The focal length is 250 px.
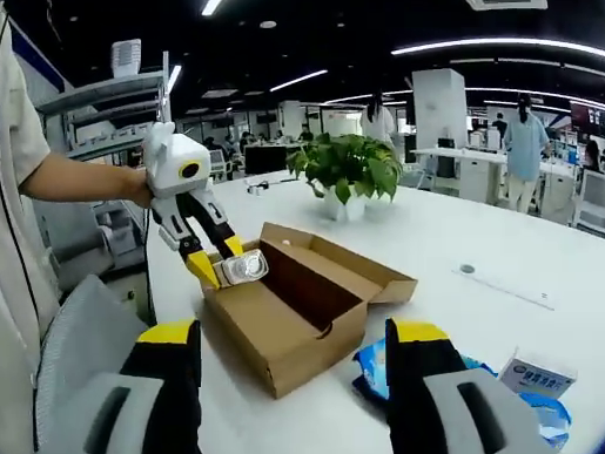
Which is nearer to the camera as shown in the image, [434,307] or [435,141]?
[434,307]

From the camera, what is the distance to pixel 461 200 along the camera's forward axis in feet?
3.030

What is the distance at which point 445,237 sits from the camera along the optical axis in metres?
0.631

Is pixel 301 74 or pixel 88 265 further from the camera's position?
pixel 301 74

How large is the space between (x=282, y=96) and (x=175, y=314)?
20.544 feet

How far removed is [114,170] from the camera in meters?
0.274

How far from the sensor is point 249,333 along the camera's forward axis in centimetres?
37.7

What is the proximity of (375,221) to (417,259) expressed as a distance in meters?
0.273

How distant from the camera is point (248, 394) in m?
0.266

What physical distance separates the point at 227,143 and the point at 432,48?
5.138 m

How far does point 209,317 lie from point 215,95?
20.460 ft

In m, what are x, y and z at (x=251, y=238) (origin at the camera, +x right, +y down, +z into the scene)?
(-0.154, 0.037, 0.748)

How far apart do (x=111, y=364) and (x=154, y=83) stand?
2546mm

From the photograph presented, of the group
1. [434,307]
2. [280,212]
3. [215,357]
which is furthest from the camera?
[280,212]

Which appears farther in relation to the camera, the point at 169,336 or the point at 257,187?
the point at 257,187

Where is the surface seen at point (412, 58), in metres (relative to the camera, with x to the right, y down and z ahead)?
(2.373, -3.497, 3.923)

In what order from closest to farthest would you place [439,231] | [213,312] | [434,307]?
1. [434,307]
2. [213,312]
3. [439,231]

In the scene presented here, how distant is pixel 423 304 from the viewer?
402 millimetres

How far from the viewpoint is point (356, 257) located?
51.6 cm

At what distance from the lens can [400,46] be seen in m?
3.246

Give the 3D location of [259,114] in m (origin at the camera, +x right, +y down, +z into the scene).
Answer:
(-1.087, -2.847, 5.737)

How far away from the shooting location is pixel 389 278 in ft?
1.469

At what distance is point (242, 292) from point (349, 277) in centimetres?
21.9
